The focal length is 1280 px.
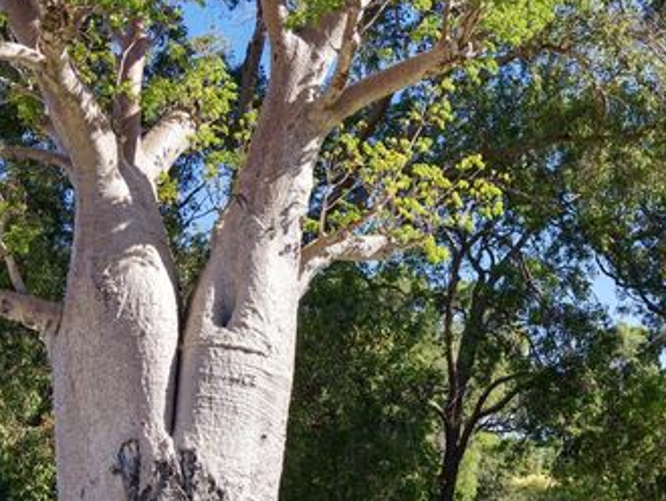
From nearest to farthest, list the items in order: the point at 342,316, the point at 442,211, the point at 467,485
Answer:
1. the point at 442,211
2. the point at 342,316
3. the point at 467,485

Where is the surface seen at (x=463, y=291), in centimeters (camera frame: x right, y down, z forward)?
(265, 85, 2609)

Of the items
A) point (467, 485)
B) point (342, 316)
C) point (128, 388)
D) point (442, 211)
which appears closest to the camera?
point (128, 388)

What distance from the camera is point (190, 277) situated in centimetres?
2094

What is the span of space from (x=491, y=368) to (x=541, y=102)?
6088mm

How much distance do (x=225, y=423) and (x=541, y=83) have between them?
11205mm

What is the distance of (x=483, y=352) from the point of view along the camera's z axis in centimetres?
2428

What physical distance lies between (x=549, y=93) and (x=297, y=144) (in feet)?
30.9

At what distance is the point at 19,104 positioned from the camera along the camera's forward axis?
41.7ft

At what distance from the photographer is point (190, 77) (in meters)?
12.3

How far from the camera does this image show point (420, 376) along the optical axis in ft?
79.2

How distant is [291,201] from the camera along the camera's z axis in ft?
38.9

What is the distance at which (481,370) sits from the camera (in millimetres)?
24626

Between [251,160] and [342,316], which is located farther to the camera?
[342,316]

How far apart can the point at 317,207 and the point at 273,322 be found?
9.64m

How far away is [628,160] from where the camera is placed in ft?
66.2

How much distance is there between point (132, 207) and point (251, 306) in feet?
4.58

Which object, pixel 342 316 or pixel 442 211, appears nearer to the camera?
pixel 442 211

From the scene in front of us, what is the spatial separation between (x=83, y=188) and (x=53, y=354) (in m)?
1.46

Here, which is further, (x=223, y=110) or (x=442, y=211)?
(x=442, y=211)

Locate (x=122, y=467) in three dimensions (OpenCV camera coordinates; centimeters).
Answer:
(-168, 173, 1060)

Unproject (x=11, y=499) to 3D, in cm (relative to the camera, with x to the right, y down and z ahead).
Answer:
(-526, 408, 2191)

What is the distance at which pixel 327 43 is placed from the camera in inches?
492
